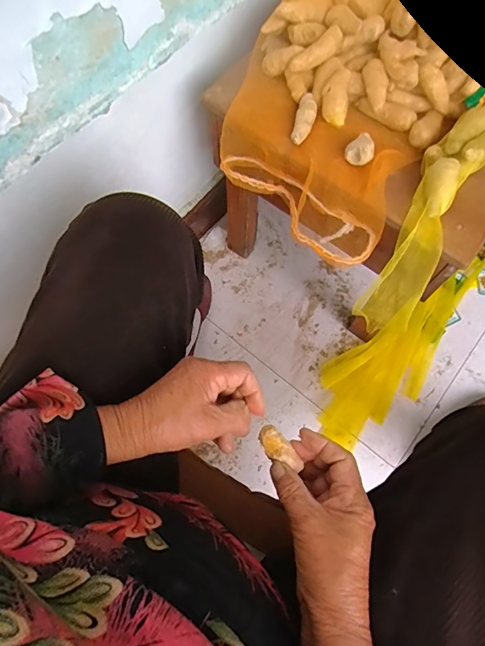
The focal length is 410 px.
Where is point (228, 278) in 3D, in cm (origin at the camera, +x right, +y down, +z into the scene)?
(-3.1, -9.8, 91.0)

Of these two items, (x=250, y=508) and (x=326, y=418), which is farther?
(x=326, y=418)

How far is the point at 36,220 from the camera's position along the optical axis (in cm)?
54.6

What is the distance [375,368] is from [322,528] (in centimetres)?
55.3

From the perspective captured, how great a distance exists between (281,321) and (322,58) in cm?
48.3

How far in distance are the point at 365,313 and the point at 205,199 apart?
464 millimetres

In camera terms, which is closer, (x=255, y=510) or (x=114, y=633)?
(x=114, y=633)

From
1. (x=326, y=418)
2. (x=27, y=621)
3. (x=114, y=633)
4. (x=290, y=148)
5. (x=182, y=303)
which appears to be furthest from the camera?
(x=326, y=418)

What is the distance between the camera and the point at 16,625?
5.98 inches

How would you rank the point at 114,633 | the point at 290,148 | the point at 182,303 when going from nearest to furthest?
the point at 114,633, the point at 182,303, the point at 290,148

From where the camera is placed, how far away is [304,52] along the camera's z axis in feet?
1.71

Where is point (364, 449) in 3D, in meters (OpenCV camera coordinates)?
(0.230, 0.239, 0.780)

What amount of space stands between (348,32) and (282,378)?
1.868ft

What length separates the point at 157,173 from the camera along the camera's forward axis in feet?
2.27

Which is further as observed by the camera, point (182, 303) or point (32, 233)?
point (32, 233)

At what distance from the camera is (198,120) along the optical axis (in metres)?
0.70

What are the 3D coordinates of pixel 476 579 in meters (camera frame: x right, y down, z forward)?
(0.168, 0.185, 0.297)

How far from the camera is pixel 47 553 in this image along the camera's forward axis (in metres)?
0.20

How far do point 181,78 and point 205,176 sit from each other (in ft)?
0.73

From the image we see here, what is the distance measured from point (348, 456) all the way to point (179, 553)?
0.15 meters

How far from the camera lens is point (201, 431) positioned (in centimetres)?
32.2

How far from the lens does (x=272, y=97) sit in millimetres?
542

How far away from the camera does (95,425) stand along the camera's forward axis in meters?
0.31
